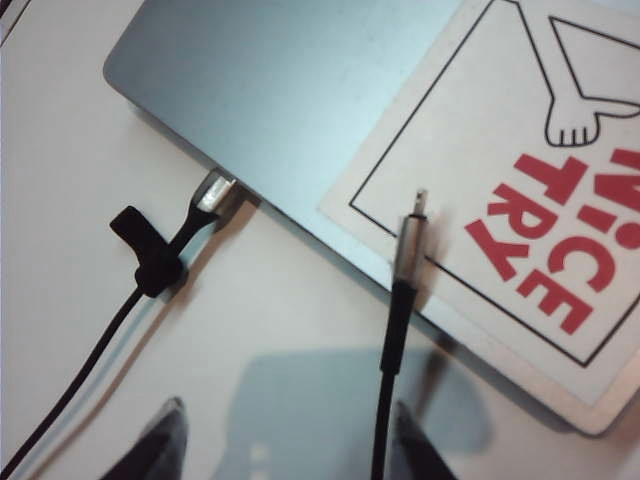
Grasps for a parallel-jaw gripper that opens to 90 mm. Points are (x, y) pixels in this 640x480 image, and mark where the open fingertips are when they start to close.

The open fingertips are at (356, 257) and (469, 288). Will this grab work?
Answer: Yes

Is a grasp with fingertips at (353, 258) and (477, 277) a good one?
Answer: Yes

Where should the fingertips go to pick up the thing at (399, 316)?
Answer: [[358, 273], [464, 294]]

